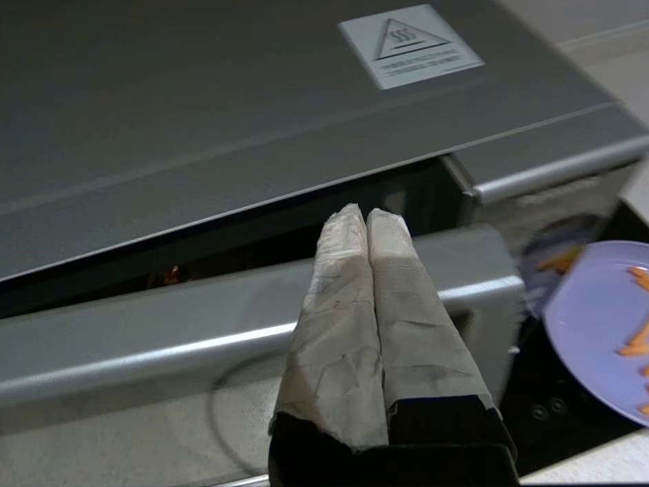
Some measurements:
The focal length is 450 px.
Q1. Is the point at (640, 233) set back farther from the camera than the point at (77, 97)? Answer yes or no.
A1. yes

Q2. Compute the depth of the point at (265, 196) in camera coordinates. Give it in mm.
A2. 211 mm

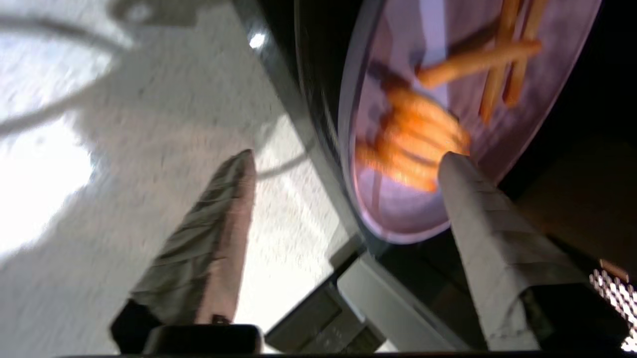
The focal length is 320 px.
Q3. Is the point at (2, 308) set back farther from the camera than the point at (21, 50)? Answer yes or no.
A3. yes

Q4. Compute the depth of the point at (204, 179) in camera coordinates. Give it in mm.
A4. 214 mm

